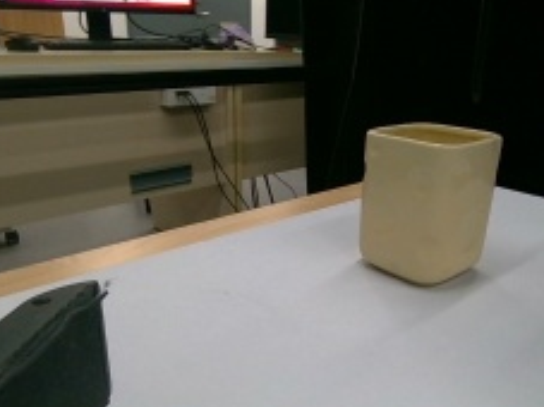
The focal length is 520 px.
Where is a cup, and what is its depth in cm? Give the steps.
Pixel: (430, 161)
Edge pixels: (363, 196), (487, 210)
Span in pixels = √((487 - 363)² + (210 - 196)²) = 125 px
Actual span ≈ 9.4 cm
Depth = focal length × actual span / span in pixels = 520 × 9.4 / 125 = 39.1 cm
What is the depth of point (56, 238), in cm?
206.8
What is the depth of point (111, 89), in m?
1.077
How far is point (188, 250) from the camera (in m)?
0.461
